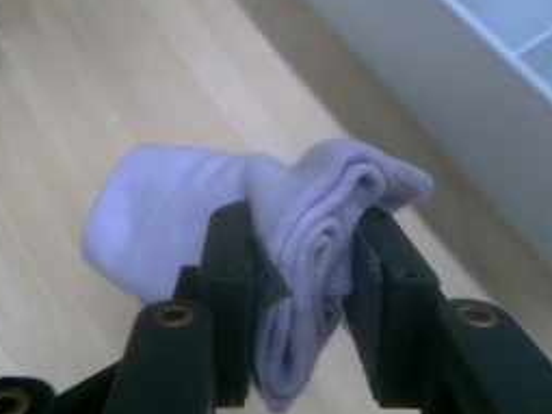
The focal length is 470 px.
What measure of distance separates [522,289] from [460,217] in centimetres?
4.0

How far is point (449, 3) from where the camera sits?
0.527 feet

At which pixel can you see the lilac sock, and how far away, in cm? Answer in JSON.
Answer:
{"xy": [260, 230], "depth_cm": 8.7}

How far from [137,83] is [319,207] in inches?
7.08

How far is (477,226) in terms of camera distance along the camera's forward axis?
0.22 metres

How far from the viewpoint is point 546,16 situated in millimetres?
224

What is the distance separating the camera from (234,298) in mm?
70

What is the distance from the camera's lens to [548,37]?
0.20m

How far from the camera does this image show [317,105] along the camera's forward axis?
235 mm

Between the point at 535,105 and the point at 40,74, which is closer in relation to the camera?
the point at 535,105

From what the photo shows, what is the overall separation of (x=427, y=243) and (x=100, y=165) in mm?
156

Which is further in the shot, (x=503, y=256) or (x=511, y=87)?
(x=503, y=256)

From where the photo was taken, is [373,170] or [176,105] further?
[176,105]

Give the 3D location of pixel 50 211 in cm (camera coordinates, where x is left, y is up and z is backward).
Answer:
(10.5, -0.2, -21.3)

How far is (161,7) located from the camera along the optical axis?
0.826ft

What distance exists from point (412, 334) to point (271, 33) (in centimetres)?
20.8

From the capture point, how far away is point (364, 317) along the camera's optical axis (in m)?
0.08

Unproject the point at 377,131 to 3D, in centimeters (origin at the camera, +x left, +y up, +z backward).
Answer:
(-4.9, 3.7, -23.1)
